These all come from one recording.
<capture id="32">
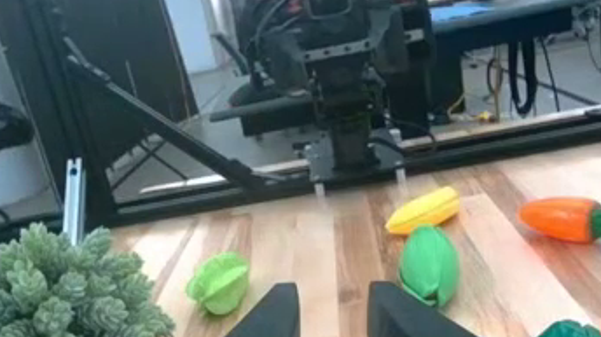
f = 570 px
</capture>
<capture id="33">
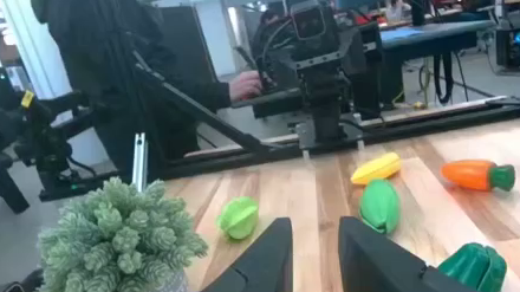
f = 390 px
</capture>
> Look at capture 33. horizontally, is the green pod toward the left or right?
right
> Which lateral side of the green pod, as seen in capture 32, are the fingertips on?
left
